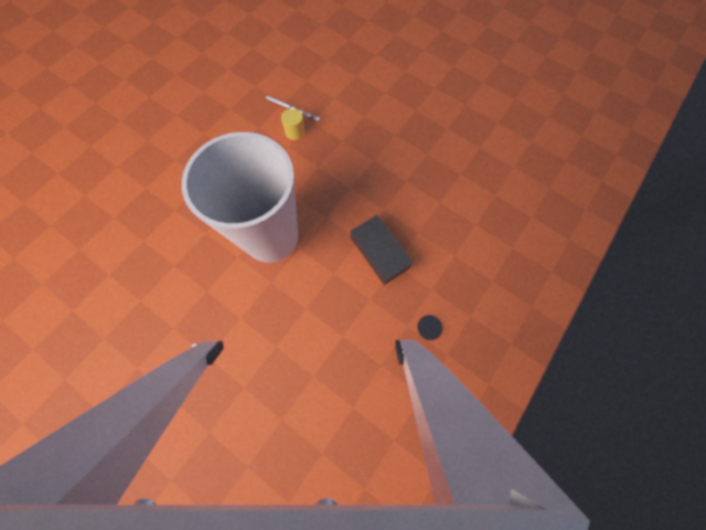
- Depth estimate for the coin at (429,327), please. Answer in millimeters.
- approximately 290 mm
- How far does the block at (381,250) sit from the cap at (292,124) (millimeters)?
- approximately 160 mm
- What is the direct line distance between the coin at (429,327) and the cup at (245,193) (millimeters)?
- approximately 200 mm
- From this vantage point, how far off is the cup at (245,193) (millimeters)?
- approximately 283 mm
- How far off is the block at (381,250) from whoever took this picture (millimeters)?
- approximately 294 mm
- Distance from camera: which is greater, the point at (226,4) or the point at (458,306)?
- the point at (226,4)
